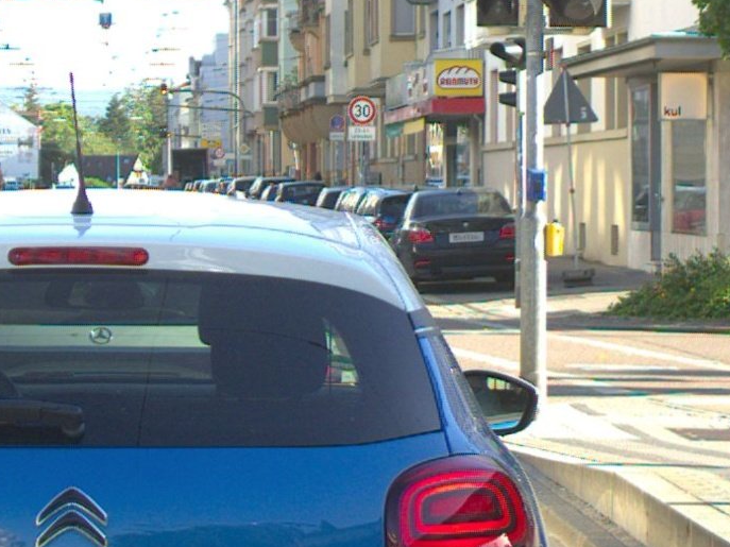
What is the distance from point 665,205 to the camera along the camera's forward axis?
56472mm

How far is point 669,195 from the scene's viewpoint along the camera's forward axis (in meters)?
56.5

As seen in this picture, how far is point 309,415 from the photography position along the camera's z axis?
598cm

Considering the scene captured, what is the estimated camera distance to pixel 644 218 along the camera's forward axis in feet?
195

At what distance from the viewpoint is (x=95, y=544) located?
230 inches

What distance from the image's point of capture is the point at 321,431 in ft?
19.8

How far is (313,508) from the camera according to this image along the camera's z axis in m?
5.94
